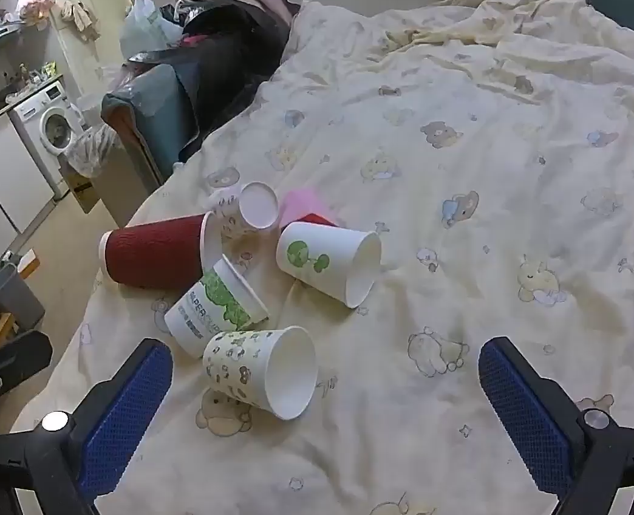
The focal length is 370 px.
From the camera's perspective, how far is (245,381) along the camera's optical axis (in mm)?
253

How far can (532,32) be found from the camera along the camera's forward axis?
0.824m

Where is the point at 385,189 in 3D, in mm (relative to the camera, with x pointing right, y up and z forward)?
(86, 85, 460)

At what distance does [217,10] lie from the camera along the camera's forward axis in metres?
1.032

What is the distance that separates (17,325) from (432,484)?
5.564 ft

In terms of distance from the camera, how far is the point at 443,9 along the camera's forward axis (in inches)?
41.28

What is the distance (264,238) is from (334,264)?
155mm

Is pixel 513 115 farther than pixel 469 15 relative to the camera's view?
No

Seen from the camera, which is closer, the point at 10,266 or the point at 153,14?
the point at 153,14

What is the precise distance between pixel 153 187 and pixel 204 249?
1.270 ft

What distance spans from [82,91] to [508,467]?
11.109ft

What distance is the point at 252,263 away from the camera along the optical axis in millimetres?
422

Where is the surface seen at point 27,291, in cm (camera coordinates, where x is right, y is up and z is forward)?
(-123.4, -16.7, 124.2)

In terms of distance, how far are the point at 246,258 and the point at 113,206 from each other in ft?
2.545

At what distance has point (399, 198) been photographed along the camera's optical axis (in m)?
0.440

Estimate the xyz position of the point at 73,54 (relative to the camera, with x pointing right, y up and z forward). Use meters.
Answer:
(-2.027, 1.621, 2.254)

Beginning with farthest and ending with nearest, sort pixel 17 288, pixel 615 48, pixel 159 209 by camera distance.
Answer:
pixel 17 288, pixel 615 48, pixel 159 209

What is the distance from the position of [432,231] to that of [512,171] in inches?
5.50

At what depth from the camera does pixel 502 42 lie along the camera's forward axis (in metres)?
0.798

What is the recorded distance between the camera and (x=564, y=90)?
514 millimetres

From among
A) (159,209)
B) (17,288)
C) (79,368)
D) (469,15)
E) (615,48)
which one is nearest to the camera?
(79,368)

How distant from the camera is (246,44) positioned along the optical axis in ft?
3.448

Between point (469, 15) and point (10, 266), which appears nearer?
point (469, 15)
